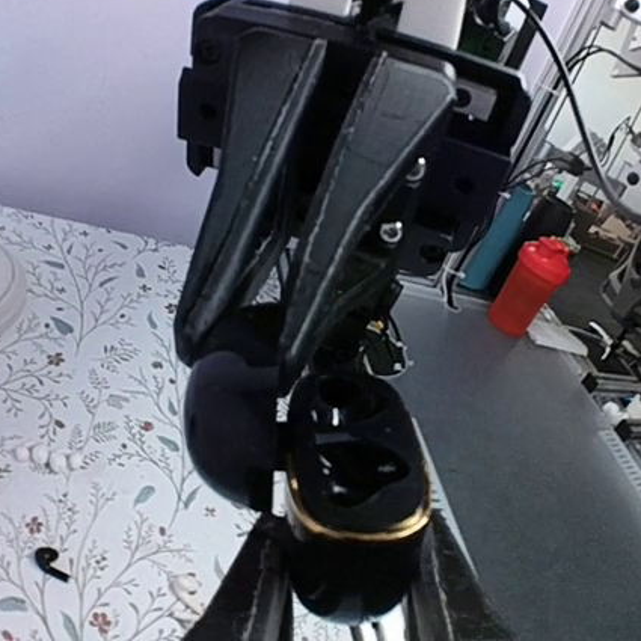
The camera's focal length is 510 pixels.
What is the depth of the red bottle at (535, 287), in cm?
84.6
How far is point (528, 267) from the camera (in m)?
0.78
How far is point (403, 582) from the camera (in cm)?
6.7
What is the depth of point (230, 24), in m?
0.12
